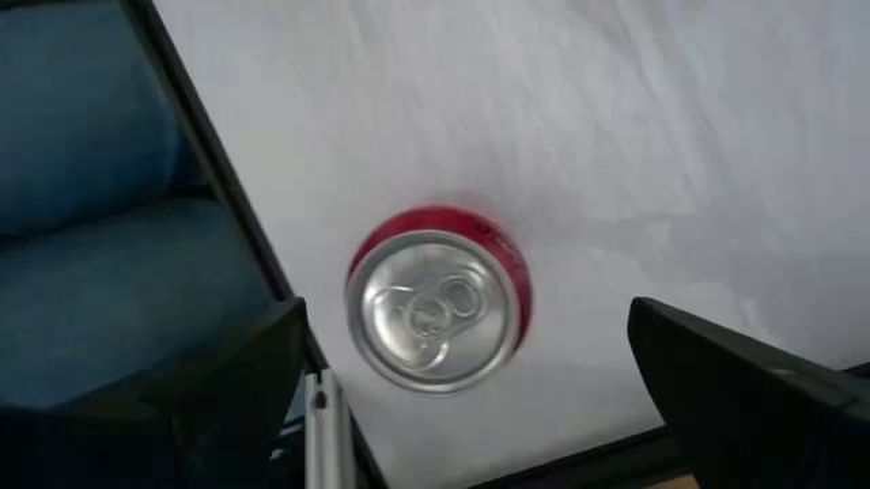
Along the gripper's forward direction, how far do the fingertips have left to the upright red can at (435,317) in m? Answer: roughly 0.025 m
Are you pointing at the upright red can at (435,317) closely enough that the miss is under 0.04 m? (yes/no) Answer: yes
